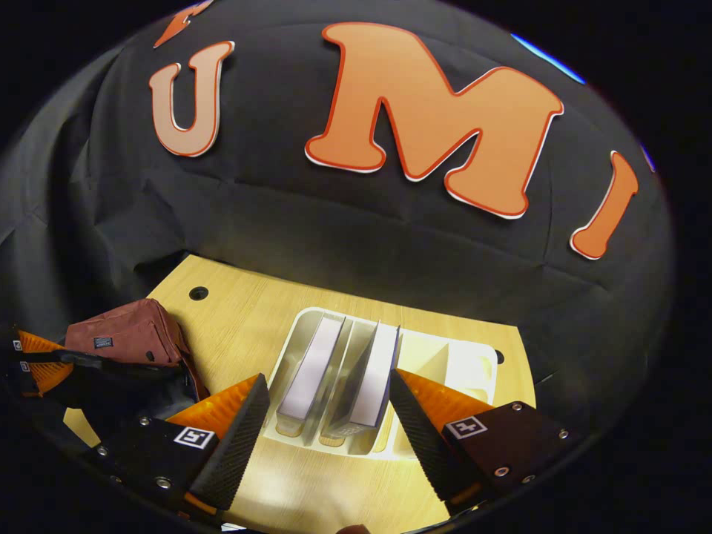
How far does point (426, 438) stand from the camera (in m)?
0.07

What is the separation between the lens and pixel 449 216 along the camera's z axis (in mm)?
367

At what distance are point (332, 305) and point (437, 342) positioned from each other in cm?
31.7

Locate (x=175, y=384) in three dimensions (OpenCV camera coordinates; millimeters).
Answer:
(-301, 233, 277)

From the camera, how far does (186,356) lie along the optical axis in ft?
1.11

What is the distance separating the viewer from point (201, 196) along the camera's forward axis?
423mm

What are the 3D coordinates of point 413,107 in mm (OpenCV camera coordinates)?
(85, -233, 239)

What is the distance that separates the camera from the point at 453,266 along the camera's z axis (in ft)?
1.53

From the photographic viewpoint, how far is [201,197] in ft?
1.40

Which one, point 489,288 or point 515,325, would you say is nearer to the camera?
point 489,288

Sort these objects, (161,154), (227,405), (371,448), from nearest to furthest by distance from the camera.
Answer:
(227,405), (371,448), (161,154)

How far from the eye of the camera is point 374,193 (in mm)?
362

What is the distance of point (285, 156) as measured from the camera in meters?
0.33

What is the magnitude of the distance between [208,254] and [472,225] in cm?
65.8

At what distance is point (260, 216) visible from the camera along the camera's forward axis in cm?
44.8

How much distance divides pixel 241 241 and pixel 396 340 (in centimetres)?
43.6

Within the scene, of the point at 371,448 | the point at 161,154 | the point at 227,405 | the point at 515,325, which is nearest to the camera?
the point at 227,405

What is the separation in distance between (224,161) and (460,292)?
23.69 inches

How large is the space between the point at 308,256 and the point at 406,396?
44.3 cm

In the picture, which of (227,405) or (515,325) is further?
(515,325)

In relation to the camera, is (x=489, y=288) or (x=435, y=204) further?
(x=489, y=288)

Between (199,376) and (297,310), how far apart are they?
297 millimetres

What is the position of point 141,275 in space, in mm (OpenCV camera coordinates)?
(-604, 24, 479)
